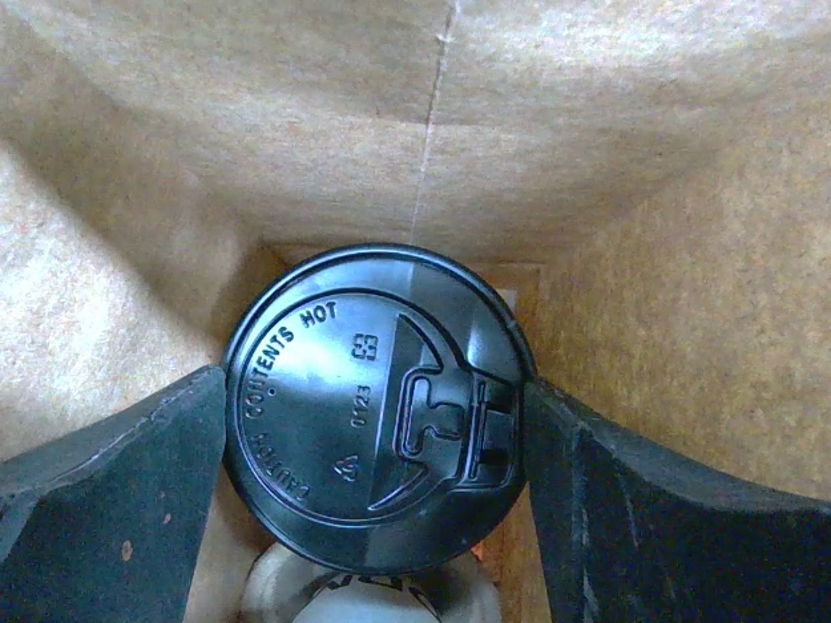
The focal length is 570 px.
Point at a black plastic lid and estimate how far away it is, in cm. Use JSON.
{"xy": [378, 359], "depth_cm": 14.5}
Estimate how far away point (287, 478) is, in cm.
14.1
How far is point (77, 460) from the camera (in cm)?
8.6
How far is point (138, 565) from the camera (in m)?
0.10
